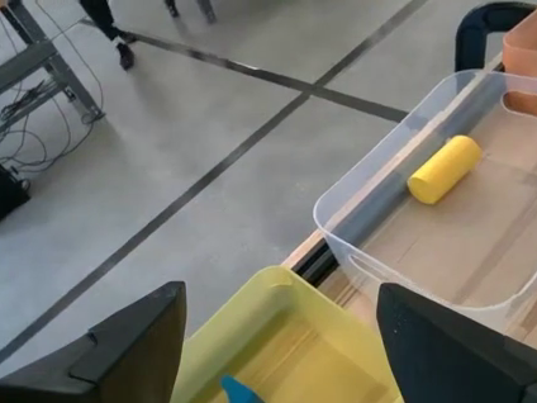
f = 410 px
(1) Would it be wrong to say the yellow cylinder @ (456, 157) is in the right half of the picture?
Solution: no
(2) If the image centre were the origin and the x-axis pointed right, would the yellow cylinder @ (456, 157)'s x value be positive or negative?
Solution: positive
